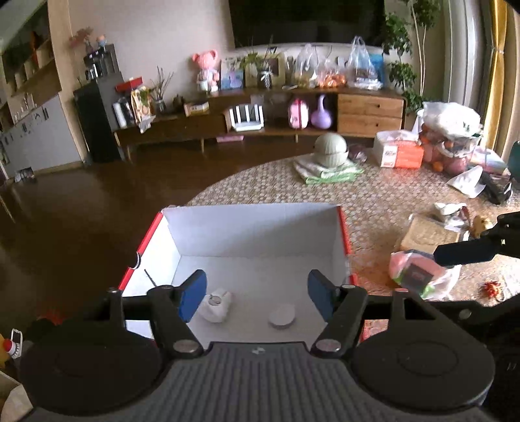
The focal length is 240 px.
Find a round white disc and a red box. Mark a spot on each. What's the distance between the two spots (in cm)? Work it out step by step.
Round white disc: at (281, 317), depth ~ 31.1 cm
Red box: at (343, 234), depth ~ 28.9 cm
Offset across the image ~ 13.7 cm
Depth offset = 31.1 - 28.9 = 2.2 cm
Straight-line distance = sqrt(offset across the image**2 + depth offset**2) = sqrt(13.7**2 + 2.2**2) = 13.9 cm
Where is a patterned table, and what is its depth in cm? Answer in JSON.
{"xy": [373, 201], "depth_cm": 49.7}
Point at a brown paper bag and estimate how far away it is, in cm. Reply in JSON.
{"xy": [426, 234], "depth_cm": 35.7}
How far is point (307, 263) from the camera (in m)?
0.39
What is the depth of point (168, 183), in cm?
173.1
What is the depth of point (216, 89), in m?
1.83
